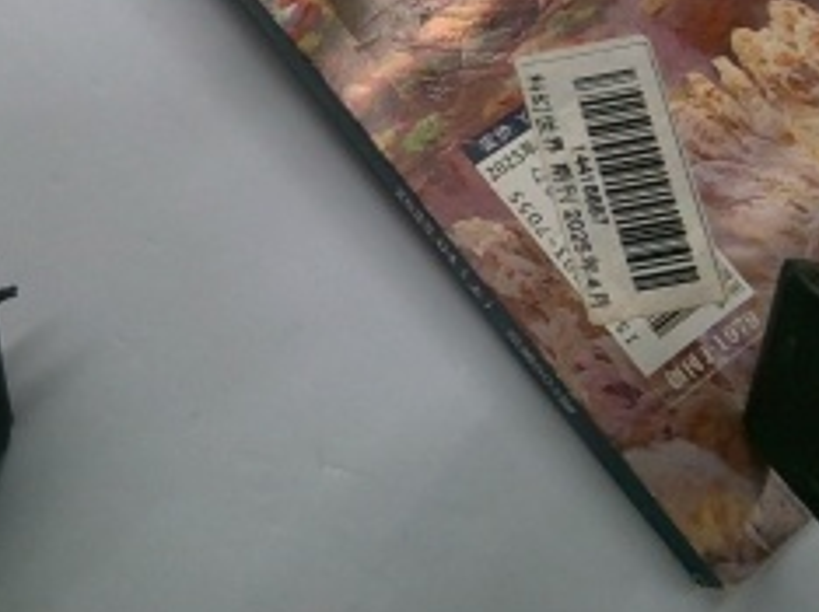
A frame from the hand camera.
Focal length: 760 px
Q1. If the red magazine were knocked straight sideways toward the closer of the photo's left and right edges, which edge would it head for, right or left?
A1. right

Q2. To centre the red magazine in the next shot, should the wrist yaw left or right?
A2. right

